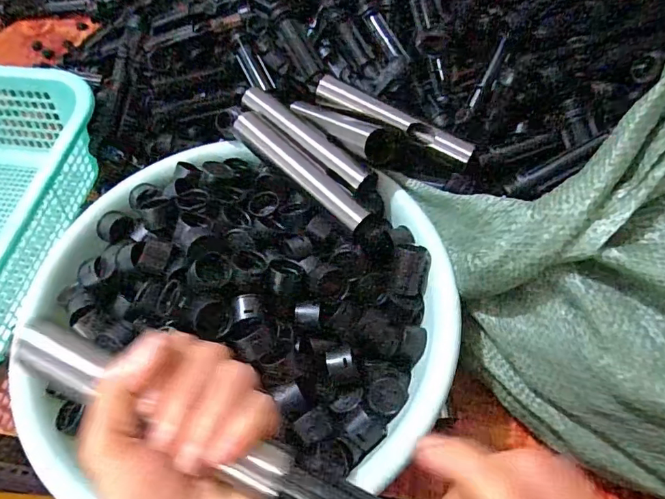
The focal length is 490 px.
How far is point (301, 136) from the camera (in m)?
0.39
